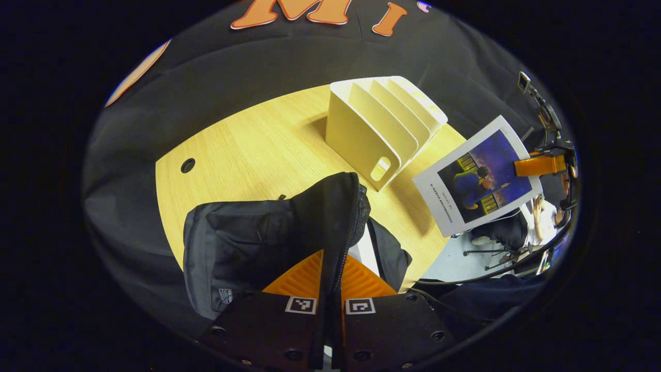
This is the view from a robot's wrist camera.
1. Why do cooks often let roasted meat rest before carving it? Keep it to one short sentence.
Resting helps the meat keep more of its juices when it is cut.
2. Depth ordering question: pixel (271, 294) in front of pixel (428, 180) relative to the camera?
yes
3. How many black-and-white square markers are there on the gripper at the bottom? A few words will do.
Two markers.
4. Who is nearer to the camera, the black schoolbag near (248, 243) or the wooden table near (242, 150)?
the black schoolbag
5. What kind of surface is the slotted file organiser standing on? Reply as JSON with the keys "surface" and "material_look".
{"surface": "table", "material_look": "light wood"}
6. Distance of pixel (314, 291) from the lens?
8.1 cm
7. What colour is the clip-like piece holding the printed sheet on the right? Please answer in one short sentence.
It is orange.
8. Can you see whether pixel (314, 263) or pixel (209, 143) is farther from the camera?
pixel (209, 143)
